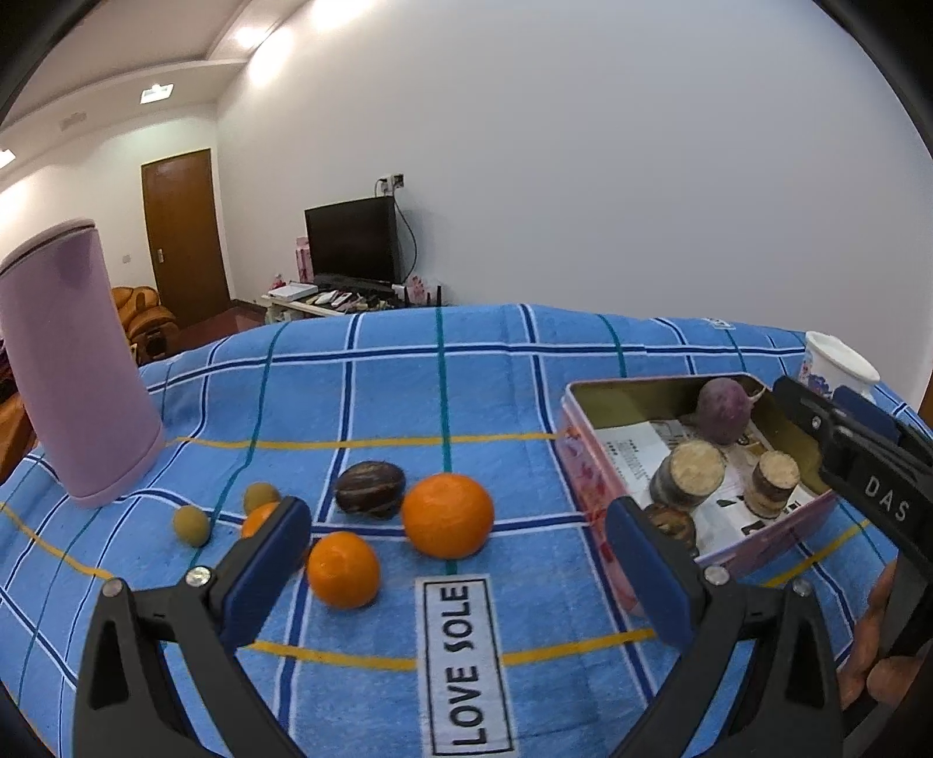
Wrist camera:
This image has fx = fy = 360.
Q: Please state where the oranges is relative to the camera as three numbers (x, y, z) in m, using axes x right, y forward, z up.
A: (-0.004, 0.164, -0.055)
